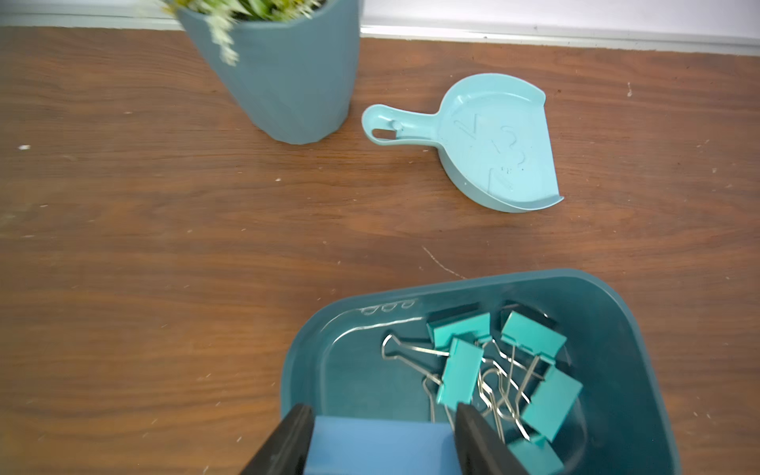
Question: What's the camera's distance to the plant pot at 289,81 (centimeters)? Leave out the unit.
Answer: 19.1

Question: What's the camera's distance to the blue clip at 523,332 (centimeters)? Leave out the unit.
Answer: 23.1

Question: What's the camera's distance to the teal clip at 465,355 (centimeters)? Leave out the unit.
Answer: 21.6

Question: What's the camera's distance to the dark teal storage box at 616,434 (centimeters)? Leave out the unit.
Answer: 20.6

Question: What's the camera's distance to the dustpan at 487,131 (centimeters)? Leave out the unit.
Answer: 28.3

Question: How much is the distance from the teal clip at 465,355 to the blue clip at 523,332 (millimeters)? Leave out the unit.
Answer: 58

